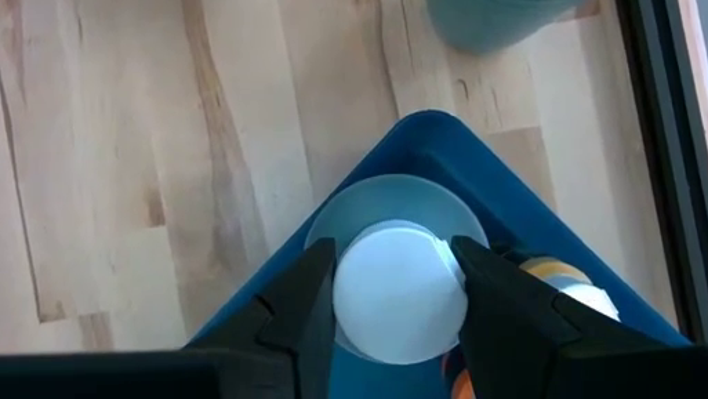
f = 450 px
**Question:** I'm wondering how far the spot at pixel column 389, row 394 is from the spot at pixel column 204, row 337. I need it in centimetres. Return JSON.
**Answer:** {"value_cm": 21.6}

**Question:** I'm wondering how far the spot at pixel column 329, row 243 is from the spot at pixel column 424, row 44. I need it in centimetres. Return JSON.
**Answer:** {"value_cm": 18.2}

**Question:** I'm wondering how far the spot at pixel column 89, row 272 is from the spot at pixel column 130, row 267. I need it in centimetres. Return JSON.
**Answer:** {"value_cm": 2.6}

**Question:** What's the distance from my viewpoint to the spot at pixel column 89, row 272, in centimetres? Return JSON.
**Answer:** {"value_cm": 26.7}

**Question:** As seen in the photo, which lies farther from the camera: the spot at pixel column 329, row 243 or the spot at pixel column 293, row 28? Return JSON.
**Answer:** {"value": "spot at pixel column 293, row 28"}

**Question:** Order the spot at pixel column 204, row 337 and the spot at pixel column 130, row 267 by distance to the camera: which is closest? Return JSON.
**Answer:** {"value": "spot at pixel column 204, row 337"}

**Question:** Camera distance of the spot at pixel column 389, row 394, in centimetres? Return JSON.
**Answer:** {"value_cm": 25.6}

